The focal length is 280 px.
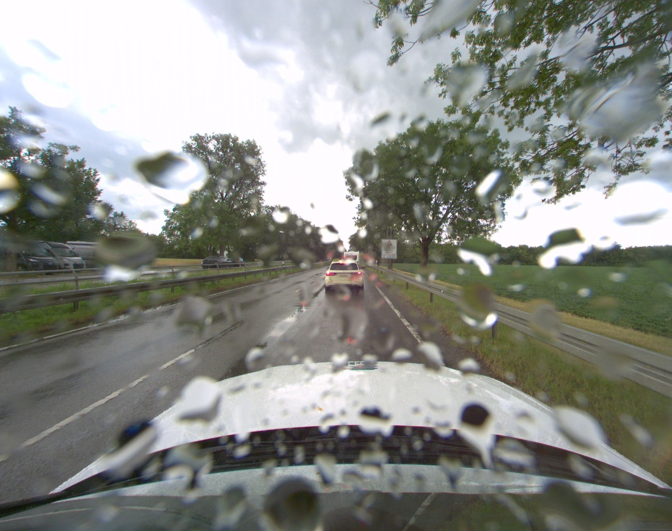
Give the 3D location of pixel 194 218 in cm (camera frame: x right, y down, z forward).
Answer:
(-2171, -719, 4381)

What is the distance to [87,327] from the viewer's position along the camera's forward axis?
733cm

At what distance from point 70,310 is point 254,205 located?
46.2 meters

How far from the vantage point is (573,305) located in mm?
14539

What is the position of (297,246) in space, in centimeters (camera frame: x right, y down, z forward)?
(-932, -456, 6754)

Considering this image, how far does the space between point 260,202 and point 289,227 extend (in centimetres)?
1432

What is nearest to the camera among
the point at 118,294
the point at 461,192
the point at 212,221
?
the point at 118,294

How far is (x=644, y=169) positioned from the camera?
22.0 ft

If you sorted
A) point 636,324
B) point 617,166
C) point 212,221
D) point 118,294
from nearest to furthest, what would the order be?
point 617,166 < point 118,294 < point 636,324 < point 212,221

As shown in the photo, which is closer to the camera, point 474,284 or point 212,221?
point 474,284

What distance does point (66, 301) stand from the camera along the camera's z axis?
7.47m

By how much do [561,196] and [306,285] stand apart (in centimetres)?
1226

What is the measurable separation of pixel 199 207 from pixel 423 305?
4511 cm

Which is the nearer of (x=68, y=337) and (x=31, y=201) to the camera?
(x=68, y=337)

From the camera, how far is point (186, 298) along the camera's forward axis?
11.5 metres

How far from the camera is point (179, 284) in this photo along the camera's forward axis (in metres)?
12.1

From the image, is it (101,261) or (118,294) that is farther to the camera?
(101,261)

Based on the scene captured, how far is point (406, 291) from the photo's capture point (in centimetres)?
1144

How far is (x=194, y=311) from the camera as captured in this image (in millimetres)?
8550

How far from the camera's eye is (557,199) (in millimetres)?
7318

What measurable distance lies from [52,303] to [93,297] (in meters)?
1.07

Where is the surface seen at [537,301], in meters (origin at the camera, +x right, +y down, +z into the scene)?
(12.67, 2.24, 16.81)

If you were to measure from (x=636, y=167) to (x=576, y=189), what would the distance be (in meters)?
1.31
